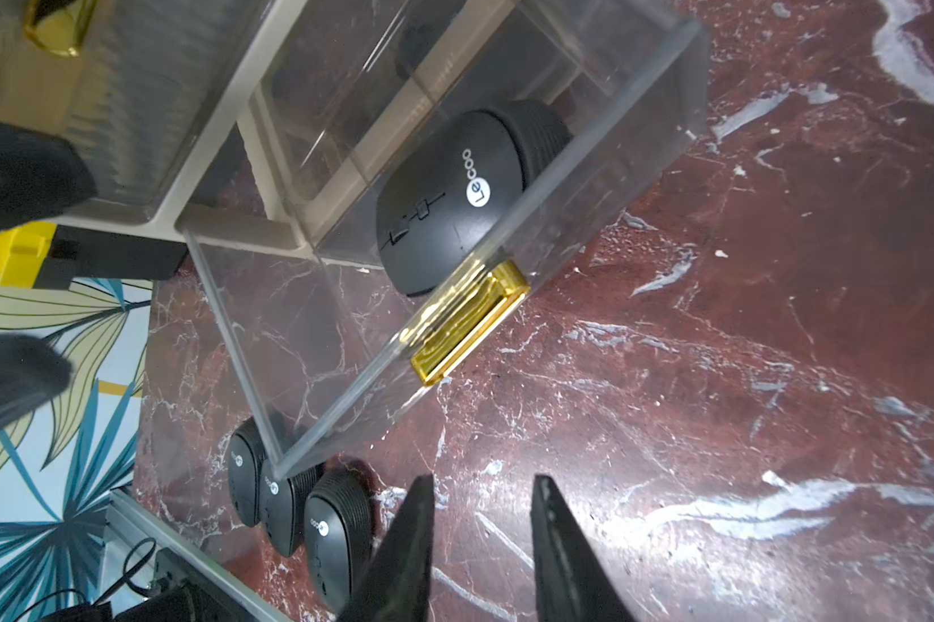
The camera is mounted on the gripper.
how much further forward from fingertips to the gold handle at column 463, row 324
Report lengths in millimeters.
About 38 millimeters along the axis.

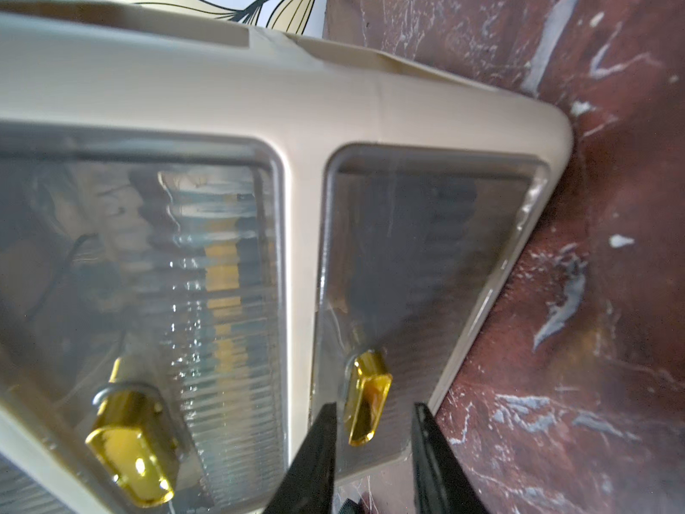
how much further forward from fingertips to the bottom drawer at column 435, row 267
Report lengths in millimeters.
About 21 millimeters along the axis.

